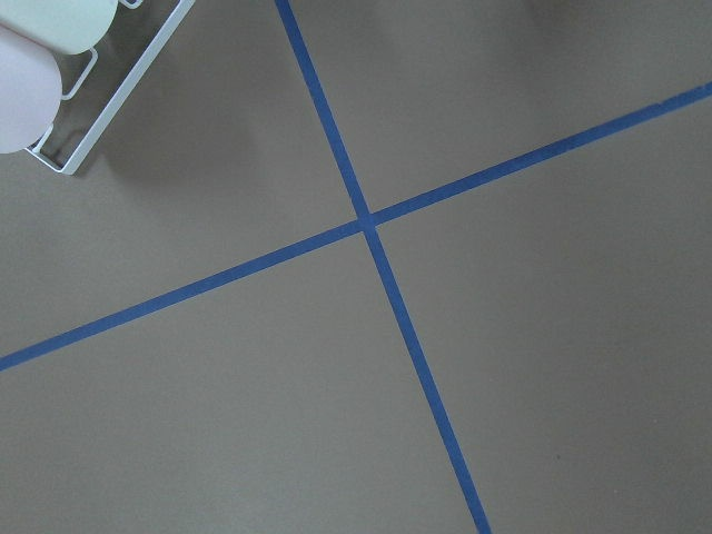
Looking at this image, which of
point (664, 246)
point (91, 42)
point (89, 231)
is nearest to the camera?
point (91, 42)

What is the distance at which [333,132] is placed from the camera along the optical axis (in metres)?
0.391

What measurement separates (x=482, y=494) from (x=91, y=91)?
0.429 metres

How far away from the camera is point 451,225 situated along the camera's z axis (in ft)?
1.274

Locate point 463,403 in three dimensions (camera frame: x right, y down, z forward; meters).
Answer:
(0.081, 0.101, 0.391)

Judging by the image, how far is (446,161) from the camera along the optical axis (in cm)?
38.7

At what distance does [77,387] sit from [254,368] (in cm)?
14.3

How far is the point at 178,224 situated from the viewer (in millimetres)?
400

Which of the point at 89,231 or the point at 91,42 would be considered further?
the point at 89,231

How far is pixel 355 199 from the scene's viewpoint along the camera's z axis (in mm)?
392

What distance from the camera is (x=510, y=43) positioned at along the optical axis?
382mm

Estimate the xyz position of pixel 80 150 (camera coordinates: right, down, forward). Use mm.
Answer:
(-209, -91, 392)

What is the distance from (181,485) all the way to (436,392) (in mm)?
212

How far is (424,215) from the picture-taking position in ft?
1.277

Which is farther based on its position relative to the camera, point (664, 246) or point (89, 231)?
point (89, 231)

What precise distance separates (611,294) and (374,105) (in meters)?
0.225

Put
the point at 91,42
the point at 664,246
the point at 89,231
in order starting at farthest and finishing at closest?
the point at 89,231 > the point at 664,246 > the point at 91,42

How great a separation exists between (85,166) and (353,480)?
1.050 ft

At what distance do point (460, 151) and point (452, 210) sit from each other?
4.4cm

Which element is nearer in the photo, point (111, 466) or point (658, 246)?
point (658, 246)

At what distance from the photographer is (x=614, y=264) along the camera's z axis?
1.253ft

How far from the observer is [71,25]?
301 millimetres

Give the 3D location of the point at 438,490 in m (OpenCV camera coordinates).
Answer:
(0.063, 0.167, 0.393)
